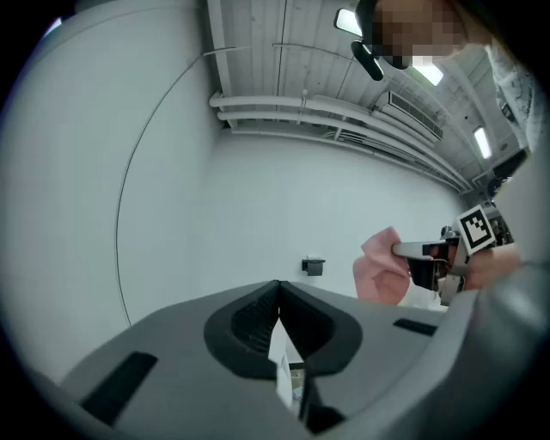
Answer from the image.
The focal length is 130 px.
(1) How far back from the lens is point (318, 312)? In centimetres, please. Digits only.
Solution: 6.4
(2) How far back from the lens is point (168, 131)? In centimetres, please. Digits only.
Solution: 61.8
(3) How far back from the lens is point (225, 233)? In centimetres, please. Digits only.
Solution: 115.1
